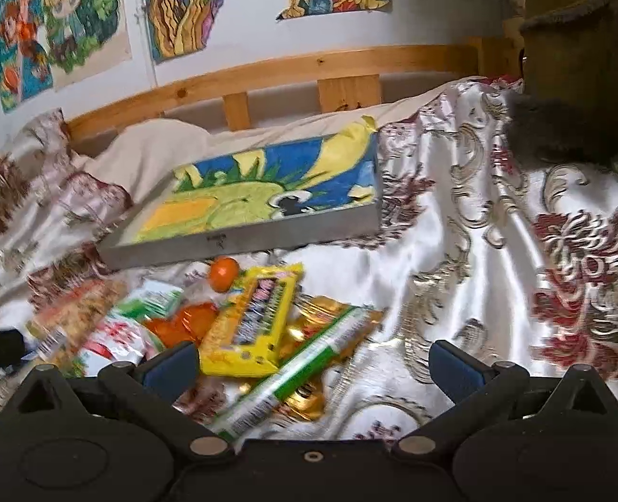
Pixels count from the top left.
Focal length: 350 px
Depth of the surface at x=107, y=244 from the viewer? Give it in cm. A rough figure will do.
42 centimeters
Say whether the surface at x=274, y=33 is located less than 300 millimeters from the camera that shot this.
No
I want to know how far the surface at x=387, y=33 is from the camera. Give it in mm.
620 millimeters
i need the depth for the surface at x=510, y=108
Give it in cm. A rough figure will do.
34 centimeters
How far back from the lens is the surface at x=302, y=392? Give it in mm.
207 millimeters
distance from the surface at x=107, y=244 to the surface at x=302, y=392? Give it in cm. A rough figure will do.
36 centimeters
